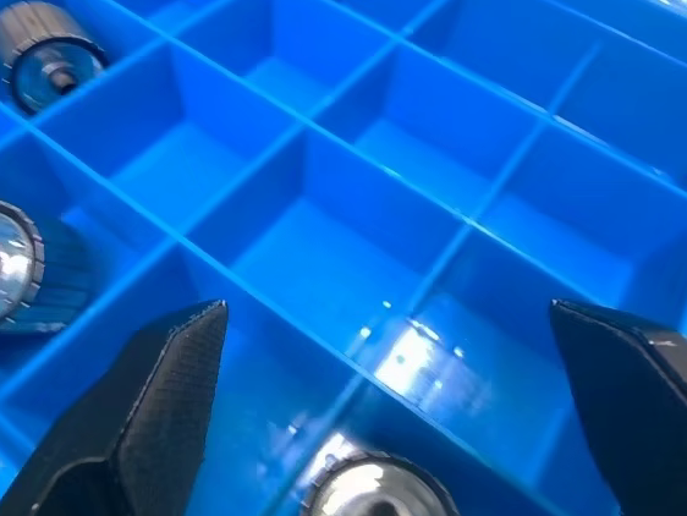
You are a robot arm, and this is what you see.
I need the actual distance from the point at (293, 106) to the roller at (380, 514), not the on-screen one. I need it in meters.
0.150 m
Find the real distance, not the image one, between the point at (33, 334) and the point at (143, 95). I need it in meters.
0.084 m
Depth ordering question: the point at (361, 185) in front of the point at (113, 302) relative to the camera? Return a boolean.
False
Please compute the straight-line distance between the point at (605, 387) and the point at (83, 253). I need it in meters.
0.136 m
Camera distance of the point at (605, 387) in meters?
0.080 m
Distance of the roller at (380, 514) from the lens in meters?
0.096 m
